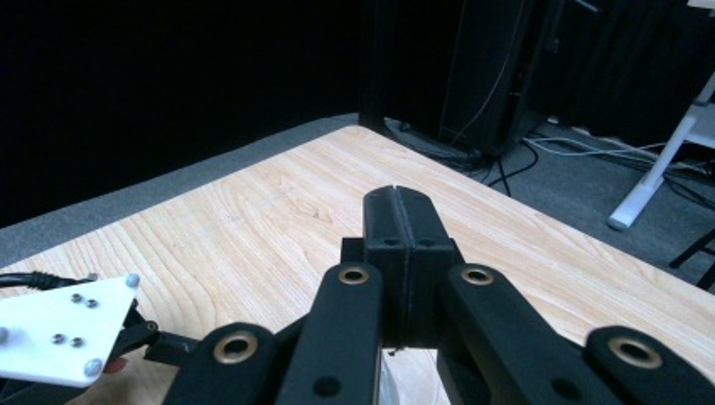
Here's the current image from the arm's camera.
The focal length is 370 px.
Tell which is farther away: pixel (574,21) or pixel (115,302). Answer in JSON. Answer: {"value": "pixel (574,21)"}
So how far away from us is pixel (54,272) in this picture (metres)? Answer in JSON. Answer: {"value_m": 0.346}
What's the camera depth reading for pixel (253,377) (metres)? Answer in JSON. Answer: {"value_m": 0.050}
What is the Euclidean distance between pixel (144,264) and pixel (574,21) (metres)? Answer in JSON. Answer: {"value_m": 1.760}
